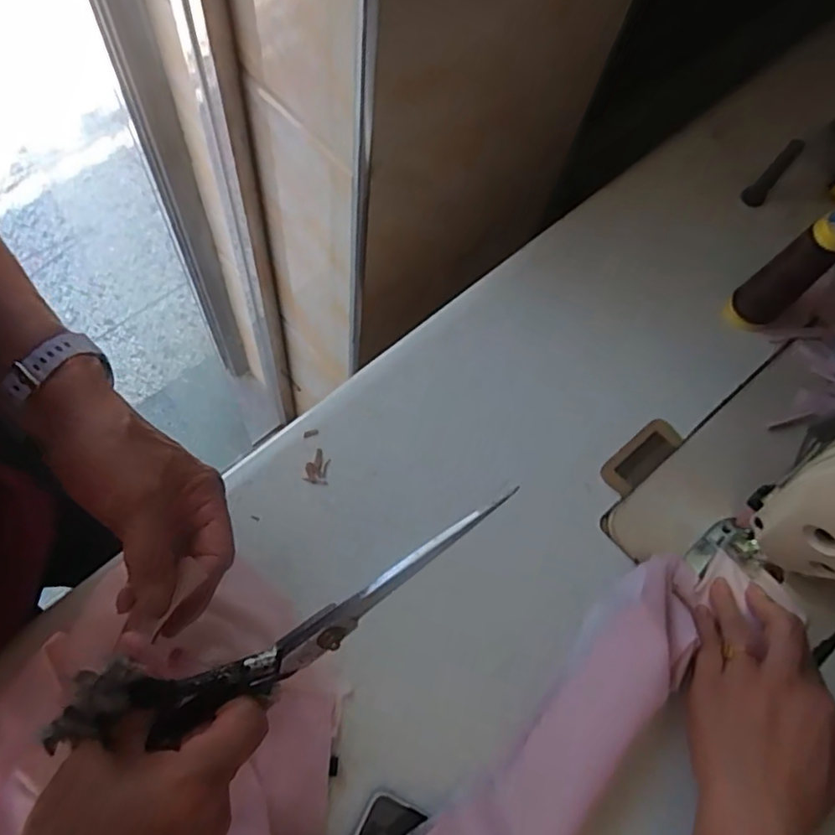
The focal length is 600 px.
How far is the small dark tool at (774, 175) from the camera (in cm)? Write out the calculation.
Opposite edges: (806, 141), (745, 205)
Actual size across the line of sight ≈ 8.2 cm
Apparent size = √((806 - 745)² + (205 - 141)²) = 88 px
Distance = focal length × actual size / apparent size = 600 × 8.2 / 88 = 55.9 cm
